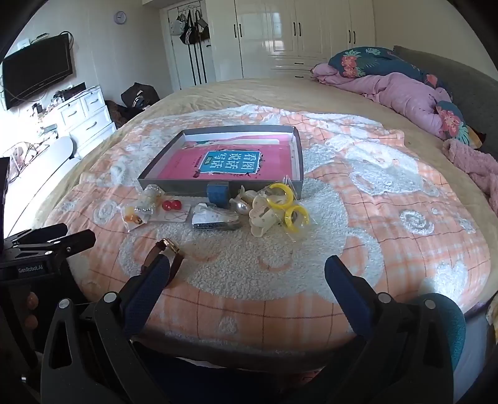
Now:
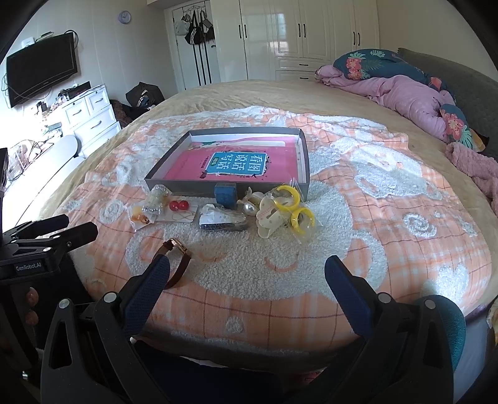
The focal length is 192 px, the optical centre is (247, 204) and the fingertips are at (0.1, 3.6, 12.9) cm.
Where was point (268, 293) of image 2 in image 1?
[261, 293]
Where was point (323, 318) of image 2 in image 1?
[319, 318]
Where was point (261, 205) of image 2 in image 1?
[254, 204]
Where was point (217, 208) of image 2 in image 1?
[210, 207]
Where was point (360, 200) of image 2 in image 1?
[355, 197]
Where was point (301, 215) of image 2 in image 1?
[294, 213]
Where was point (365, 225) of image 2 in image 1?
[361, 222]
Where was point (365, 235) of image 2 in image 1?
[361, 233]
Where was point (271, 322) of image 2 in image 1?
[265, 323]
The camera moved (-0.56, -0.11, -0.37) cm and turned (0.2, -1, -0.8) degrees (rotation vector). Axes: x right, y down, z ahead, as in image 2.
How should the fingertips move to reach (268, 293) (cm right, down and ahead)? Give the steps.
Match in image 1: (261, 293)
Lens distortion: small
With the camera's turn undone = (261, 293) rotated by (-0.2, 1, 0.8) degrees = (263, 294)
Parallax in x = 263 − 268 = -5 px, too small to triangulate
Depth by eye ≈ 19.8 cm
Right of the camera ≈ 2.4 cm
Down from the camera ≈ 10.0 cm
From the fingertips = (right, down, depth) − fingertips = (2.4, 10.0, 19.8) − (0.1, 3.6, 12.9) = (2.3, 6.4, 6.9) cm
Between the fingers? no
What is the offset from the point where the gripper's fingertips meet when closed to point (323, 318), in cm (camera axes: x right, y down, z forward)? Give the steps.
Match in image 1: (319, 318)
Lens distortion: too large to triangulate
Depth by eye ≈ 17.3 cm
Right of the camera ≈ 8.5 cm
Down from the camera ≈ 12.7 cm
From the fingertips = (right, down, depth) − fingertips = (8.5, 12.7, 17.3) − (0.1, 3.6, 12.9) = (8.4, 9.1, 4.4) cm
Between the fingers? no
